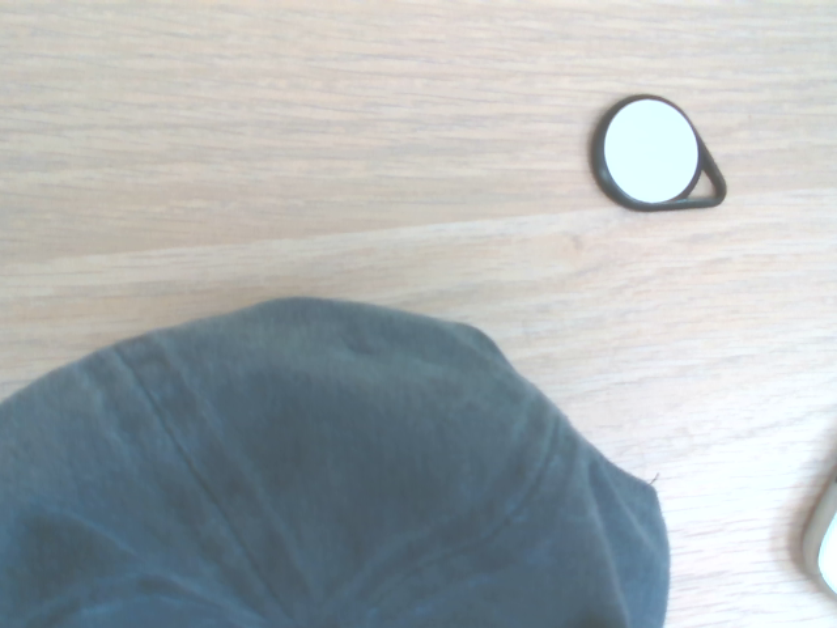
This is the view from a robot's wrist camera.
Question: How far back from the lens is the round white disc @ (649, 138), in inches?
Answer: 9.2 inches

Question: What's the actual width across the round white disc @ (649, 138), in inches?
Answer: 1.1 inches

